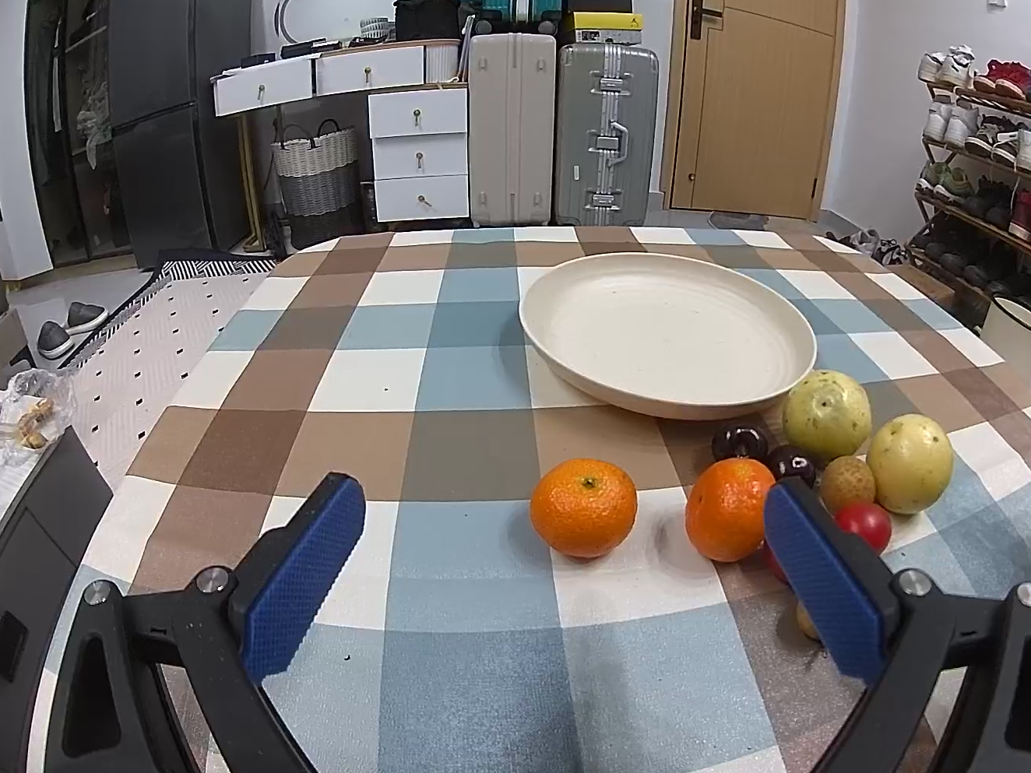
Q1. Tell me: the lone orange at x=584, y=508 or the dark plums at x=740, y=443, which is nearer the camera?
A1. The lone orange

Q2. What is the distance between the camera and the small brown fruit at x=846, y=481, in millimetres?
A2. Roughly 183 millimetres

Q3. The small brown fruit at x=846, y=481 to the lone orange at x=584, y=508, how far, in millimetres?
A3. Roughly 122 millimetres

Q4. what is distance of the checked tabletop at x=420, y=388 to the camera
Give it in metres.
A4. Roughly 0.272 metres

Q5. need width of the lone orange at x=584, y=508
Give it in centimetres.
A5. Roughly 4.1 centimetres

